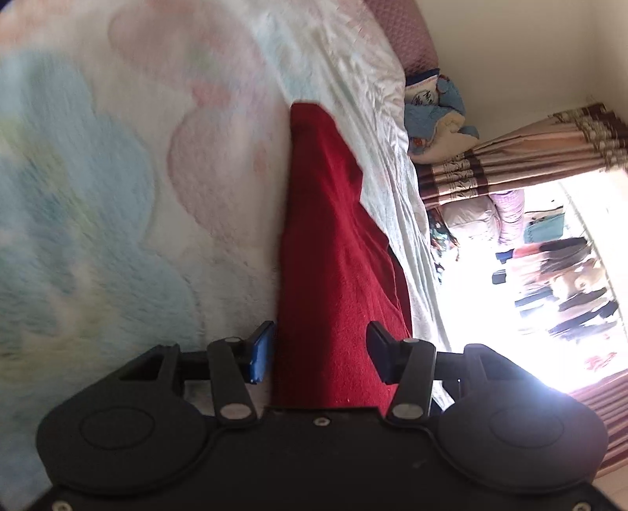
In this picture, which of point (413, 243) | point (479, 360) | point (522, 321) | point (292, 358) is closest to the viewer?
point (479, 360)

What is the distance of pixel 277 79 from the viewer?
0.857 ft

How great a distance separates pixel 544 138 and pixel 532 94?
63.5 cm

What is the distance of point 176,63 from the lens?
0.417 feet

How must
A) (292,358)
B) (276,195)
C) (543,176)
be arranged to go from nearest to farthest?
(292,358)
(276,195)
(543,176)

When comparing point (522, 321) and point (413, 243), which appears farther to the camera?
point (522, 321)

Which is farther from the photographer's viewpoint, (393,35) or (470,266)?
(470,266)

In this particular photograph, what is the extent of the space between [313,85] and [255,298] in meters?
0.350

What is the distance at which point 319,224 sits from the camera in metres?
0.205

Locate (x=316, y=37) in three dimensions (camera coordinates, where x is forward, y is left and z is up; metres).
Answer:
(0.503, 0.013, 0.467)

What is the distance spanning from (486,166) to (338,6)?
130.1cm

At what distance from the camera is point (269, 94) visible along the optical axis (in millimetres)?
230

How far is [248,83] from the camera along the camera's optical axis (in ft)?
0.629

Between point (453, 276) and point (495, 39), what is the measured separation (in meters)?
2.195

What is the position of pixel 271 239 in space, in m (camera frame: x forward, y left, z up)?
(0.190, 0.034, 0.009)

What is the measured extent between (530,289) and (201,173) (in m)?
2.900

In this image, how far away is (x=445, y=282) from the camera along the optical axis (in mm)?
2573

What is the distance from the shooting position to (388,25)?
1353 mm

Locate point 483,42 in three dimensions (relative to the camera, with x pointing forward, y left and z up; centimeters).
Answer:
(151.1, -122.8, 161.0)

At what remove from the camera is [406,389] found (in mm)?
69

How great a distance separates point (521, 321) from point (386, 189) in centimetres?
263.8

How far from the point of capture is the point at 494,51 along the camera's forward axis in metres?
1.547

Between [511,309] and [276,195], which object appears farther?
[511,309]
